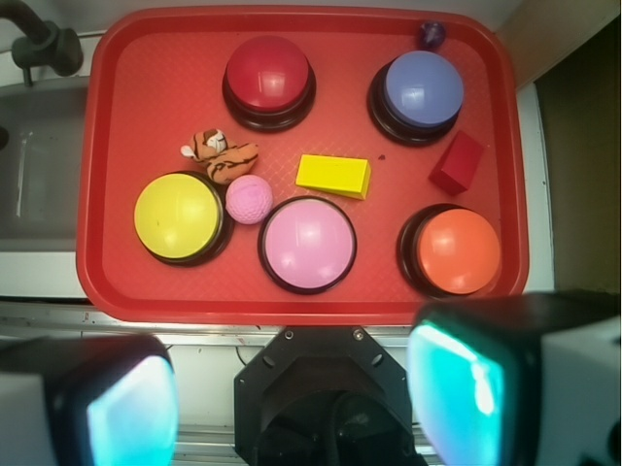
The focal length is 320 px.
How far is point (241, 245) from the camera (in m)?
0.296
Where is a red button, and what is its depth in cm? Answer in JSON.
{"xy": [269, 79], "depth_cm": 27.5}
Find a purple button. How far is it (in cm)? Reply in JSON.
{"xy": [420, 92], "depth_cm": 27.1}
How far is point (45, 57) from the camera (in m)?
0.295
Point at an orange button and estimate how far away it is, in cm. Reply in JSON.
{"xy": [457, 250], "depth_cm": 26.1}
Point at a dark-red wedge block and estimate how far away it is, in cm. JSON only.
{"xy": [457, 161], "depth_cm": 28.4}
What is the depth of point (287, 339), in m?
0.271
